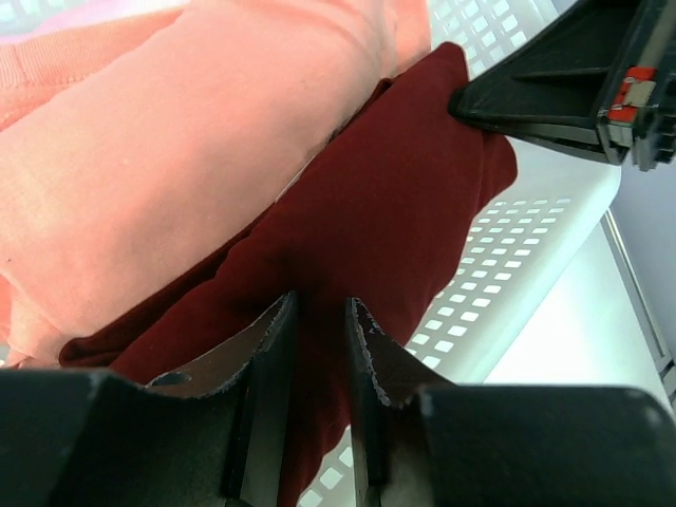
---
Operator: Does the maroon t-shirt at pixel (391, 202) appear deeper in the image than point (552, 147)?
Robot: No
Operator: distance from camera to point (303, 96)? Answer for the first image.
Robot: About 165 millimetres
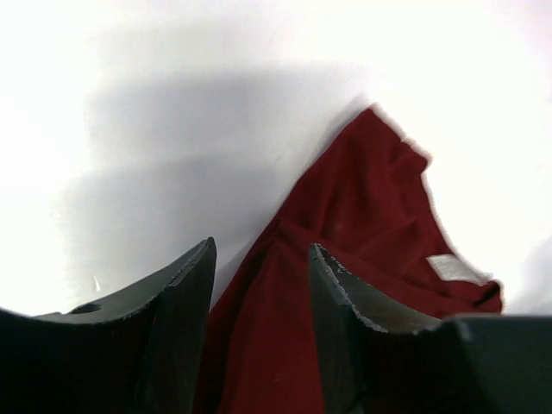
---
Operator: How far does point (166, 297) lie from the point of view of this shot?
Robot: About 85 millimetres
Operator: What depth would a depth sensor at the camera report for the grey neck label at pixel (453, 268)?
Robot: About 271 millimetres
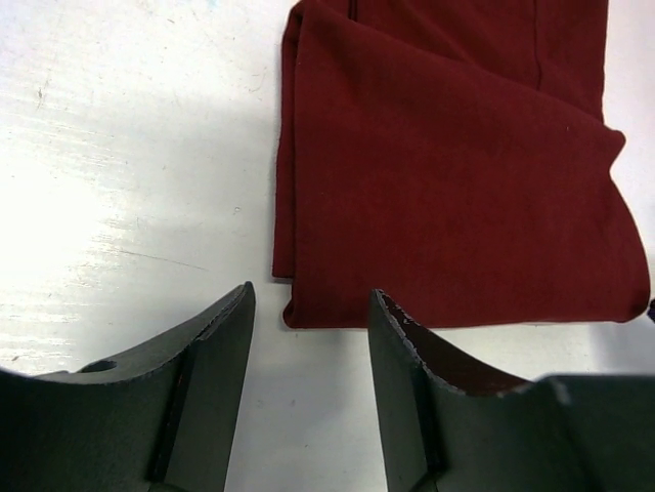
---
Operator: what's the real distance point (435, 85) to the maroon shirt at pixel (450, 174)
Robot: About 45 millimetres
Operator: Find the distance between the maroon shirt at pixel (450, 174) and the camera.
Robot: About 208 millimetres
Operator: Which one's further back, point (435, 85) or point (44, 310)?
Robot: Point (435, 85)
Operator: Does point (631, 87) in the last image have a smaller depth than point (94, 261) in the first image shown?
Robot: No
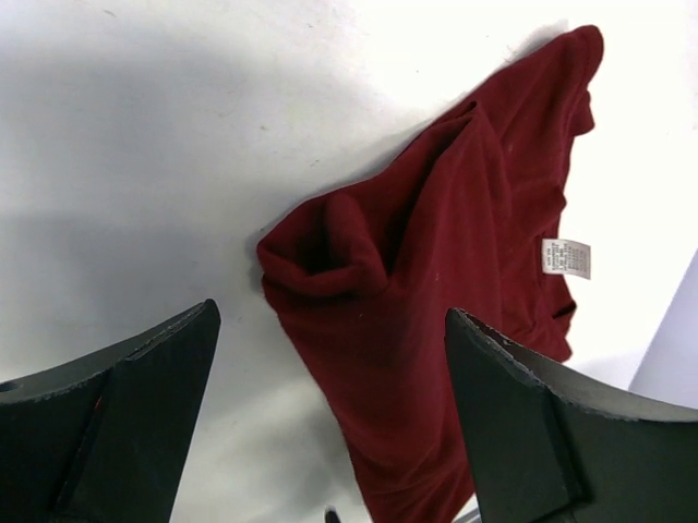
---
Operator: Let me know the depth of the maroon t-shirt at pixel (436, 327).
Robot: About 190 millimetres
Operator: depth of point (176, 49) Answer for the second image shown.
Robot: About 158 millimetres
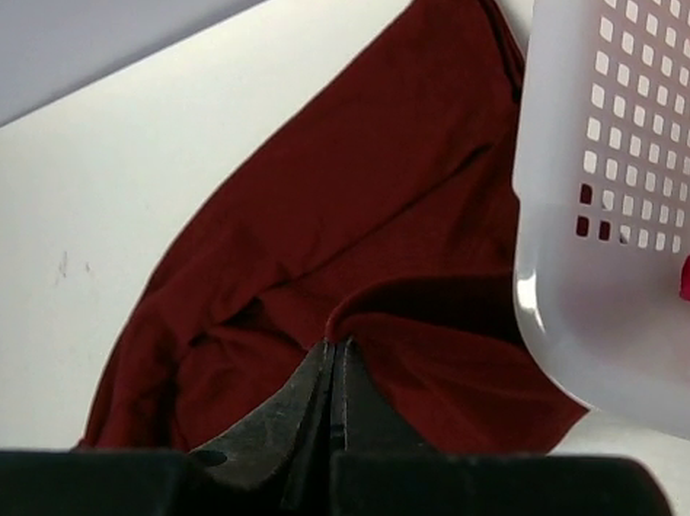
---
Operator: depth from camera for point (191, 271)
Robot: About 430 millimetres
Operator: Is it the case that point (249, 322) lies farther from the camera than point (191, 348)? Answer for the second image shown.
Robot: Yes
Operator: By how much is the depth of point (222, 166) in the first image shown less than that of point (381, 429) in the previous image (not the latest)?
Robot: 42 millimetres
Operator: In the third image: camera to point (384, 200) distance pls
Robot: About 186 millimetres
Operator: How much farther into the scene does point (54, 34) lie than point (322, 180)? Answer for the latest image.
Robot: About 102 millimetres
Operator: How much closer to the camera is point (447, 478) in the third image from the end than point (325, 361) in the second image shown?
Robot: 36 millimetres
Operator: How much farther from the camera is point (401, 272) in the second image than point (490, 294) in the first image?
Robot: 35 millimetres
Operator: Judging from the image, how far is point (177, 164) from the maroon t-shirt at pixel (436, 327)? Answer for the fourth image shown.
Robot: About 124 millimetres
